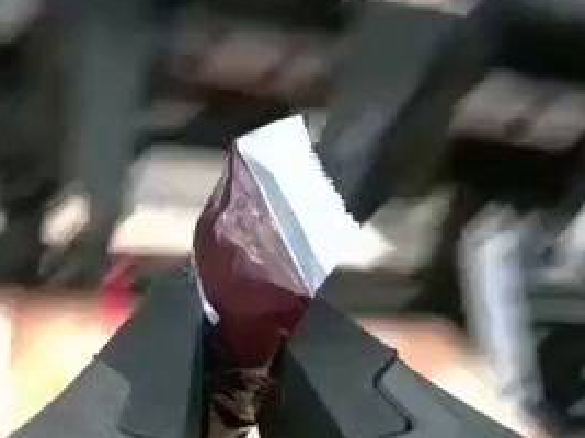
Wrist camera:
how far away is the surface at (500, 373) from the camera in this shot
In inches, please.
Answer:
Seen from the camera, the surface at (500, 373) lies at a depth of 22.5 inches.
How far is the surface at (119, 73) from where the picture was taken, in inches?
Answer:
The surface at (119, 73) lies at roughly 6.1 inches from the camera.
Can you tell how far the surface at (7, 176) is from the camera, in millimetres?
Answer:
In camera coordinates, the surface at (7, 176) has a depth of 507 millimetres.
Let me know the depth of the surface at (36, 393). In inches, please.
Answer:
The camera is separated from the surface at (36, 393) by 17.2 inches.
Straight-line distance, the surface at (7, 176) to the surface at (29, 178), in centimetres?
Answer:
The actual distance between the surface at (7, 176) and the surface at (29, 178) is close to 1.7 centimetres.
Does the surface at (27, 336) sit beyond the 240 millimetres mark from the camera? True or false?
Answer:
True
